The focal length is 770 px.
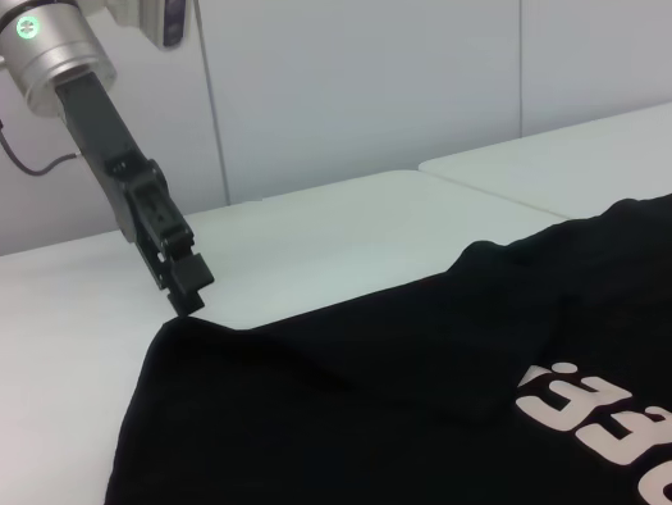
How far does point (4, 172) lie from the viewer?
2.620 feet

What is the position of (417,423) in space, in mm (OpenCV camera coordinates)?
(42, 87, 394)

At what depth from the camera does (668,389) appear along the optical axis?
399 millimetres

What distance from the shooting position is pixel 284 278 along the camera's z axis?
24.33 inches

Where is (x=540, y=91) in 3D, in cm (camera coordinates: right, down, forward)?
(26.5, -20.8, 100.6)

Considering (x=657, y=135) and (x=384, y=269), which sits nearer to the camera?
(x=384, y=269)

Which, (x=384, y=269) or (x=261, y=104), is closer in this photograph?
(x=384, y=269)

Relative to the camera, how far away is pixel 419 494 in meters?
0.342

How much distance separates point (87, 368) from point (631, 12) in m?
0.844

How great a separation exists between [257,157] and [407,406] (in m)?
0.535

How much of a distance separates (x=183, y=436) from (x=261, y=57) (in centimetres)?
55.6

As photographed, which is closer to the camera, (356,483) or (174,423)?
(356,483)

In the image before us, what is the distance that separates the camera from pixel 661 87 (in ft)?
3.517

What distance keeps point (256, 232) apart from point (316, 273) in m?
0.138

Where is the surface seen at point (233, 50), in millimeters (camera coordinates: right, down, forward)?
(-111, -219, 851)

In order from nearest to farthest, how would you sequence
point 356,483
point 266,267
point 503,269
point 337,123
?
point 356,483 → point 503,269 → point 266,267 → point 337,123

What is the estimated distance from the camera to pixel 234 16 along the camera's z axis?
84.2cm

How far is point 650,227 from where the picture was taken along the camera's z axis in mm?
621

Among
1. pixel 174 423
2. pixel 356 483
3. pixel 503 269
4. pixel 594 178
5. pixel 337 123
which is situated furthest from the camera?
pixel 337 123

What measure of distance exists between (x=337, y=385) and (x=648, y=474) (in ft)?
0.559

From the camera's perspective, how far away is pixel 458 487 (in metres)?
0.343

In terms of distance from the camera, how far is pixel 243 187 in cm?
89.7

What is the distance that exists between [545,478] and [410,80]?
0.669 metres
